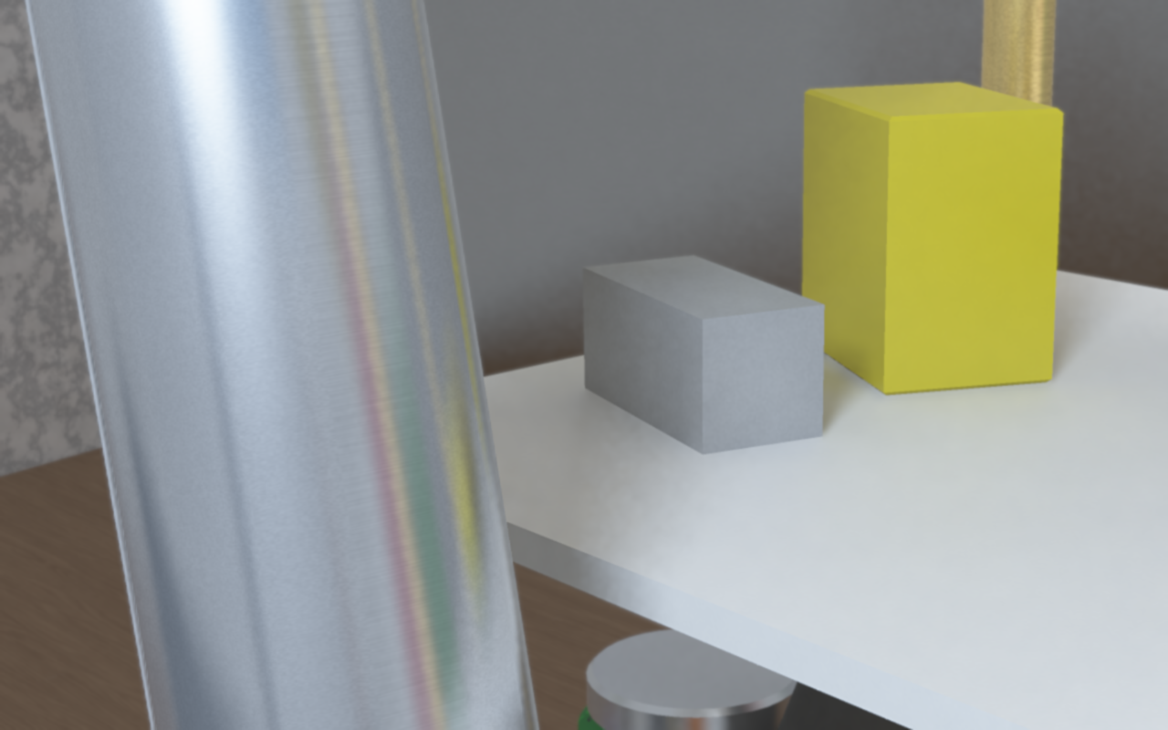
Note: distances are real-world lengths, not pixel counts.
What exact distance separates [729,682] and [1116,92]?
293.4 cm

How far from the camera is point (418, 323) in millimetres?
244

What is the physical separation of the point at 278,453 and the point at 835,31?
3.596 meters

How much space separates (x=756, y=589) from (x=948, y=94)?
0.546 feet

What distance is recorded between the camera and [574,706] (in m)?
2.978

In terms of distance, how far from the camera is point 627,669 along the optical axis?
0.675m

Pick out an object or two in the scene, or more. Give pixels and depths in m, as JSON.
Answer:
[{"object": "block", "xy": [933, 234], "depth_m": 0.417}]

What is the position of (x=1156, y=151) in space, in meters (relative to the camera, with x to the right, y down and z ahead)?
(0.959, -0.359, 3.390)

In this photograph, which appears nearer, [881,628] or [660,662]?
[881,628]

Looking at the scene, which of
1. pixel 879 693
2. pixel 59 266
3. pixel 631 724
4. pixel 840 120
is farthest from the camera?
pixel 59 266

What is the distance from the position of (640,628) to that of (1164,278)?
1072 mm

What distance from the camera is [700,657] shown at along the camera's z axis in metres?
0.684

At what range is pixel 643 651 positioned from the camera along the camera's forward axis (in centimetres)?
69.0

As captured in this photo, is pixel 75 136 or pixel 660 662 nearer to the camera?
pixel 75 136

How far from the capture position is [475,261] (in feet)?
14.599

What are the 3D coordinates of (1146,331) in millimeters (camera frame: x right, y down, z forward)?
(132, -8, 475)

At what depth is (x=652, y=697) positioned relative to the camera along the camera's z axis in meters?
0.653

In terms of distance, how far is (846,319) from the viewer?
44.2 centimetres
